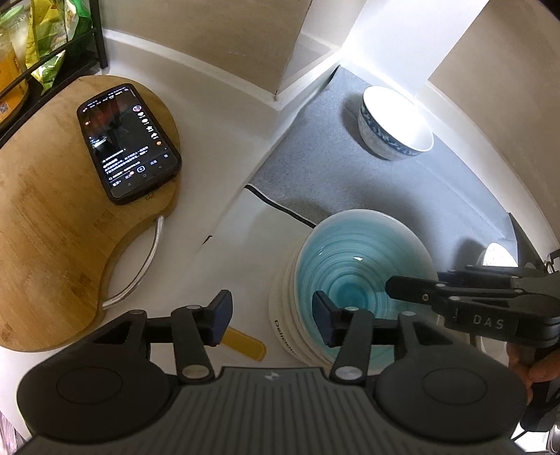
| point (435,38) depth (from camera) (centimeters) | 24 |
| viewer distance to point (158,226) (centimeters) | 21 |
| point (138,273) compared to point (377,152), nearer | point (138,273) |
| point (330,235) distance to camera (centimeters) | 17 |
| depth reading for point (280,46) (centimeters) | 18 |
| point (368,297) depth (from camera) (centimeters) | 18 |
